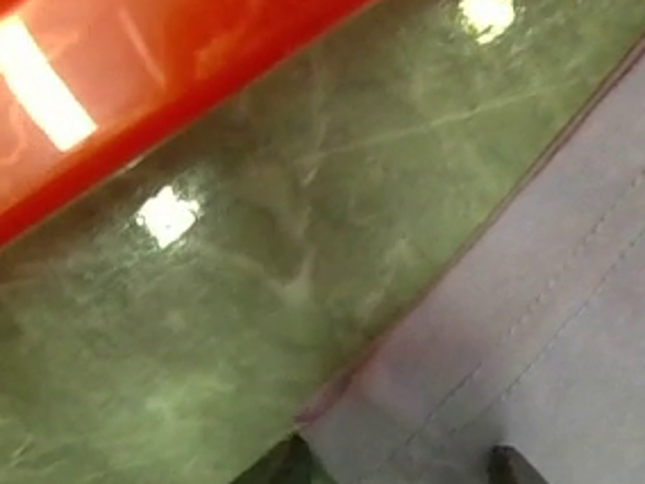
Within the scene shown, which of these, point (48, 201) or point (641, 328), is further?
point (641, 328)

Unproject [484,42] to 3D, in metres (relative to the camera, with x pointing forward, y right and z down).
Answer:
(0.139, 0.025, -0.030)

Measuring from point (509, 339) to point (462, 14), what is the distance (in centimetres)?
5.2

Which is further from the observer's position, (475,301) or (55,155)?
(475,301)

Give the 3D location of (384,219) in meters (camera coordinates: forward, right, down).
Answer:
(0.144, 0.010, -0.003)

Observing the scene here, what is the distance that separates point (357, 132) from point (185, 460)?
0.062 meters

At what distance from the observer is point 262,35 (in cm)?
6.5

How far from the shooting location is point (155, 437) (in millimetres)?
151

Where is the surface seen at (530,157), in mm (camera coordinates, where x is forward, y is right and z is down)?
(142, 33, -13)

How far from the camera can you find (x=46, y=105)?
2.56 inches

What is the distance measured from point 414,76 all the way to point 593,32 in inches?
1.13

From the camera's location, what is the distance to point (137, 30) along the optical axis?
0.211 ft

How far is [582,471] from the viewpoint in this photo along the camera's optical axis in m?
0.149

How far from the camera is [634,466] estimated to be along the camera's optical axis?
0.489 feet

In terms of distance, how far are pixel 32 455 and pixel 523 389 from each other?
83 millimetres

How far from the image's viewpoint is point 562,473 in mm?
149

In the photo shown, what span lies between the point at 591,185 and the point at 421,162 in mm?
28

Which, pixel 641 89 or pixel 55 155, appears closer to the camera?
pixel 55 155

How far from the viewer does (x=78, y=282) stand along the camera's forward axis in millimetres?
147

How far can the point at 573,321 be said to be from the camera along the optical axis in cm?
14.5
